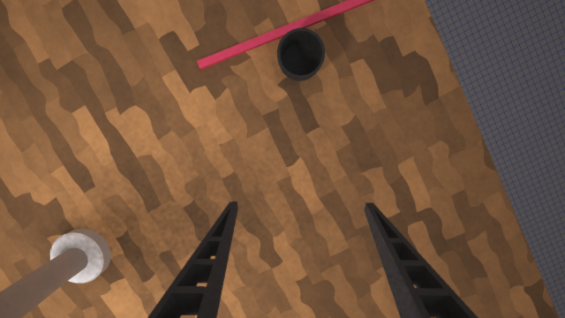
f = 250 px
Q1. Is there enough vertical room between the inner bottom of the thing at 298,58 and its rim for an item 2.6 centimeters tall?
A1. Yes.

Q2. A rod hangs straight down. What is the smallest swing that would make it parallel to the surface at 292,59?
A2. 90°.

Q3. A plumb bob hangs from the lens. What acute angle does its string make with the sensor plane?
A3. 82°.

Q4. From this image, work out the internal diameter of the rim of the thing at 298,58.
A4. 5.7 centimeters.

